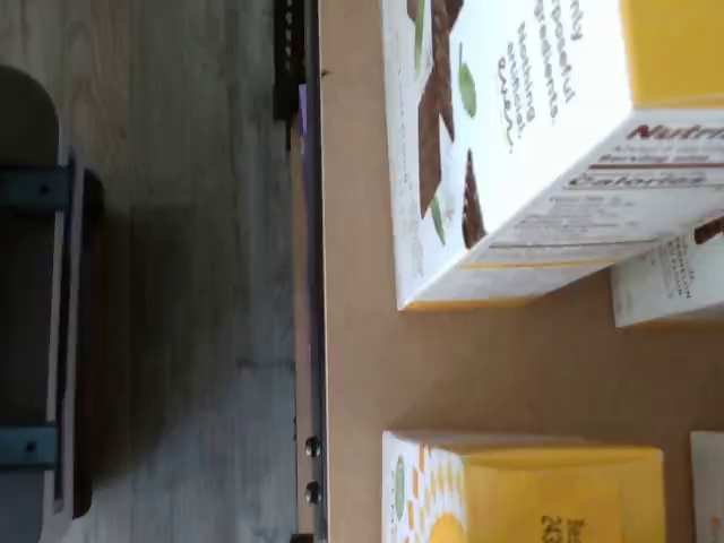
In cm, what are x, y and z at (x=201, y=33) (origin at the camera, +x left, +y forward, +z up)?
(26.4, 106.8, 39.0)

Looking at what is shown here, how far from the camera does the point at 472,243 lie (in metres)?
0.17

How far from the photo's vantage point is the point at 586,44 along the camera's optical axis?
0.331 ft

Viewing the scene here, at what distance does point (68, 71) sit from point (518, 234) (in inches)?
41.20

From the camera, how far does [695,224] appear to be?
0.512 feet

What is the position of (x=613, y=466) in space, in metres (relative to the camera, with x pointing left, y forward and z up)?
(-0.051, 0.144, -0.038)

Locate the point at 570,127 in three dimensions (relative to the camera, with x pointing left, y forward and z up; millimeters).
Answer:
(-31, 108, 25)

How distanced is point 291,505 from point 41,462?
42.6 cm

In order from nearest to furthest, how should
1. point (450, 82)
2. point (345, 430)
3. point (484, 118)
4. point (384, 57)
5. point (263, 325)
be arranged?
point (484, 118), point (450, 82), point (345, 430), point (384, 57), point (263, 325)

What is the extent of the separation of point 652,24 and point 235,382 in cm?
92.8

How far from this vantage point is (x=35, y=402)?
2.065ft

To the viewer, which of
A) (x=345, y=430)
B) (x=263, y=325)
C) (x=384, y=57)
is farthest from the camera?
(x=263, y=325)

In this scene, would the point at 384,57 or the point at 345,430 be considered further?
the point at 384,57

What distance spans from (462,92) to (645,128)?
7.4 cm

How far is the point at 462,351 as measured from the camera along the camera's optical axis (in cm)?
28.1

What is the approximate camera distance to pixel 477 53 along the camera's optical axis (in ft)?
0.49

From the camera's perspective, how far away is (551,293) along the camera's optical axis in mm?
291

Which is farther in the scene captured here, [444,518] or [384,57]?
[384,57]

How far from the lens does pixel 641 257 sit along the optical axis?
0.27 m

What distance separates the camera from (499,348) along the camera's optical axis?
11.16 inches

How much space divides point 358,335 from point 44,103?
0.55 m

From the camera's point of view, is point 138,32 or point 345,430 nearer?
point 345,430

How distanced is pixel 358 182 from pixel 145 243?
30.51 inches
